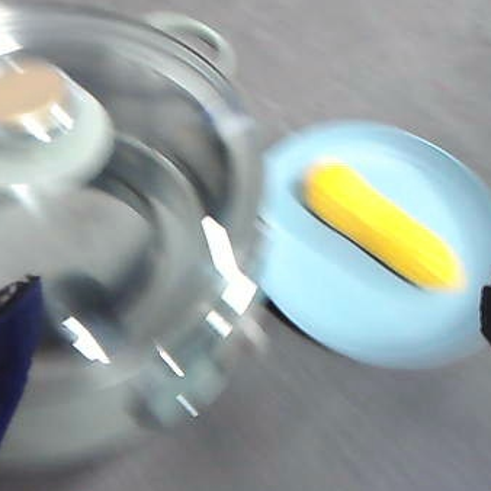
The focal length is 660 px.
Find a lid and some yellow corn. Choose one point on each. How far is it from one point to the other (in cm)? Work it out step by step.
Lid: pixel (2, 144), depth ≈ 30.1 cm
Yellow corn: pixel (340, 196), depth ≈ 48.2 cm
Offset across the image ≈ 17.8 cm
Depth offset = 48.2 - 30.1 = 18.1 cm
Distance = sqrt(offset across the image^2 + depth offset^2) = sqrt(17.8^2 + 18.1^2) = 25.4 cm
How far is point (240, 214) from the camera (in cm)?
34.6
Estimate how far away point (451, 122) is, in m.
0.58
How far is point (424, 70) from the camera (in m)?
0.61
